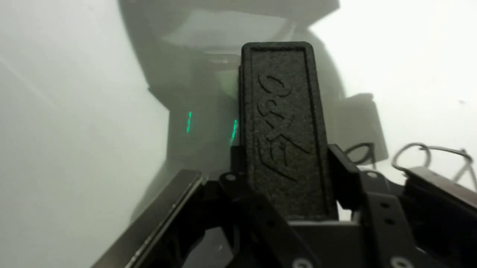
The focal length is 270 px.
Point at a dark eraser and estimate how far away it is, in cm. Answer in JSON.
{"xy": [282, 131], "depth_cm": 15.5}
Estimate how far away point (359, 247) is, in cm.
8.5
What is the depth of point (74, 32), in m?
0.234
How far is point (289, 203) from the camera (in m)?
0.139
